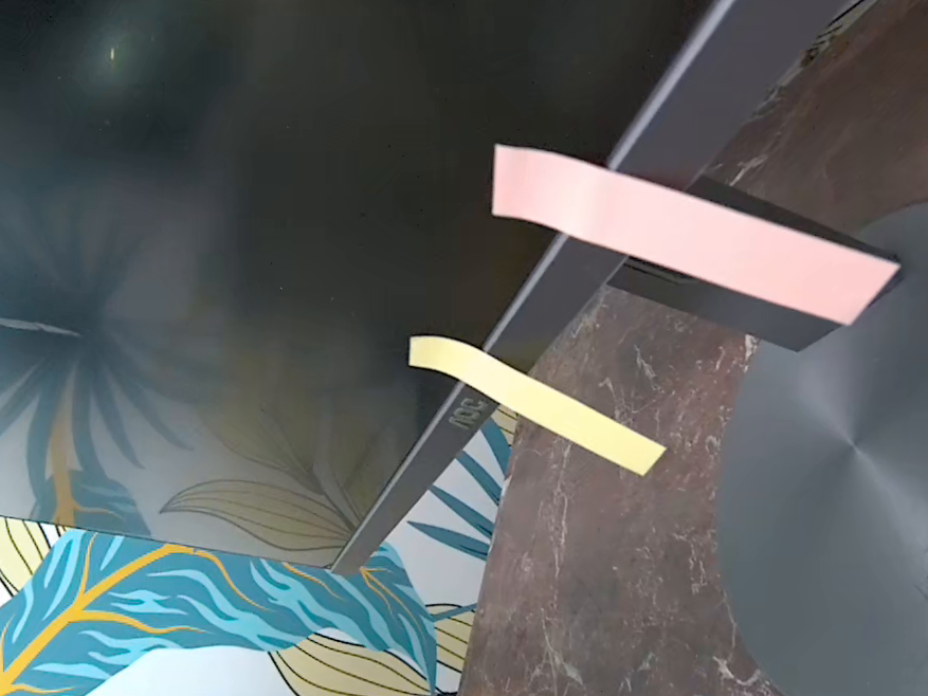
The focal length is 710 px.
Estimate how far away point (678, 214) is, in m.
0.14
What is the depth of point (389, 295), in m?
0.18
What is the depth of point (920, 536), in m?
0.25
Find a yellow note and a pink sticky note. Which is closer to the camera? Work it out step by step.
Yellow note: pixel (446, 355), depth ≈ 20.0 cm
Pink sticky note: pixel (586, 201), depth ≈ 14.0 cm
Compare the depths: 14.0 < 20.0
Closer to the camera: pink sticky note
